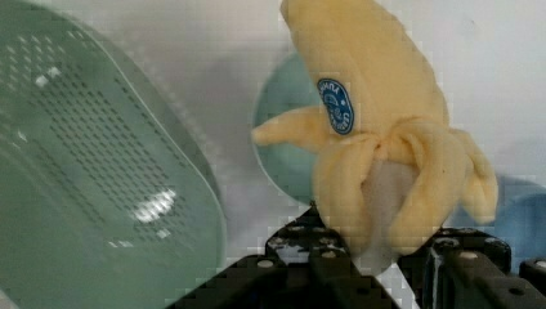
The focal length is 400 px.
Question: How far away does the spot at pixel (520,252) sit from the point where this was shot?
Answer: 13.5 inches

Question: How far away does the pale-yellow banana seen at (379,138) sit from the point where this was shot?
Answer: 5.9 inches

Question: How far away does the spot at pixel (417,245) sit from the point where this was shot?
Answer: 5.2 inches

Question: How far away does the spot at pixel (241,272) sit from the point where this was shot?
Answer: 4.0 inches

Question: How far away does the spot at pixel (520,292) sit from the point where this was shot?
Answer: 3.4 inches

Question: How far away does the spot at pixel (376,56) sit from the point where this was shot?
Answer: 5.9 inches

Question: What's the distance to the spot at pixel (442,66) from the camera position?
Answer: 14.3 inches

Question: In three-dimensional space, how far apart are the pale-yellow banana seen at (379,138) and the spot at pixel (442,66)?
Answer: 9.9 inches

